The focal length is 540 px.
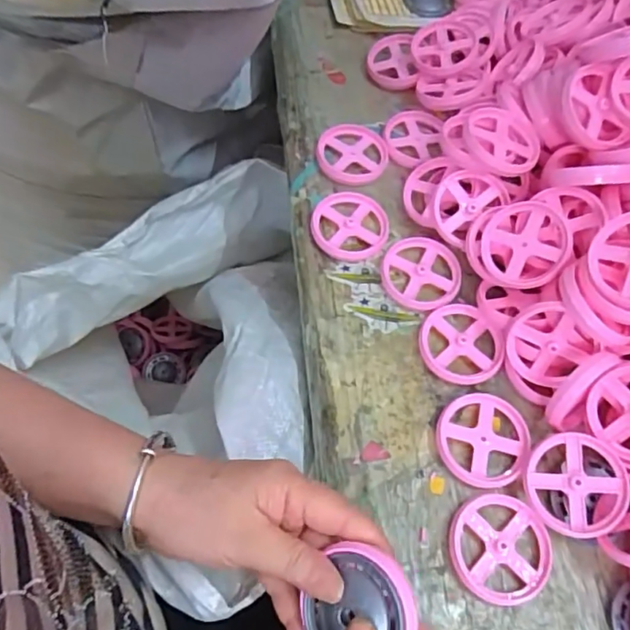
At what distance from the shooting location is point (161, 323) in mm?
899

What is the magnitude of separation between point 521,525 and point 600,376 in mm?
113

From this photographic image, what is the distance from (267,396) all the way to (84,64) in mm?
338

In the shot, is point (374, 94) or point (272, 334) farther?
point (374, 94)

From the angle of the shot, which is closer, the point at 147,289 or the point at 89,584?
the point at 89,584

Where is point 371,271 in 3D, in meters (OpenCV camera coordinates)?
(0.047, -0.036, 0.448)

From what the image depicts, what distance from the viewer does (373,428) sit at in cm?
38.5

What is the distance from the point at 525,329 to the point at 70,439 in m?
0.301

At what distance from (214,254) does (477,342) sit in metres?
0.331

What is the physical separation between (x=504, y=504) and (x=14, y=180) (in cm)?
68.3

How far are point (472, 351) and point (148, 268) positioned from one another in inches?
13.46

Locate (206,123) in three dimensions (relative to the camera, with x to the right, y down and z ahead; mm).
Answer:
(-128, -229, 662)

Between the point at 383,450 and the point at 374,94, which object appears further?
the point at 374,94

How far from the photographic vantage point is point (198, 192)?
24.03 inches

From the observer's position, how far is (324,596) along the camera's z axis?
10.62 inches

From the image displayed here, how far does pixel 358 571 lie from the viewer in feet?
0.903

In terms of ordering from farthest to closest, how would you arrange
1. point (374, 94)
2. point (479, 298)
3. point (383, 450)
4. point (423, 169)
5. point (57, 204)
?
point (57, 204) > point (374, 94) > point (423, 169) > point (479, 298) > point (383, 450)

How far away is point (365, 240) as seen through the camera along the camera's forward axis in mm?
460

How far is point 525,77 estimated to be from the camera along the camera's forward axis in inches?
19.88

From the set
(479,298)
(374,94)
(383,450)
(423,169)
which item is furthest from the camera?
(374,94)

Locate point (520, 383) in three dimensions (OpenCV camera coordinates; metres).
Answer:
(0.155, 0.052, 0.398)

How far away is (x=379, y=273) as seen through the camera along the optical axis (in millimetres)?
444

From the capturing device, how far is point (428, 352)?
0.405 m
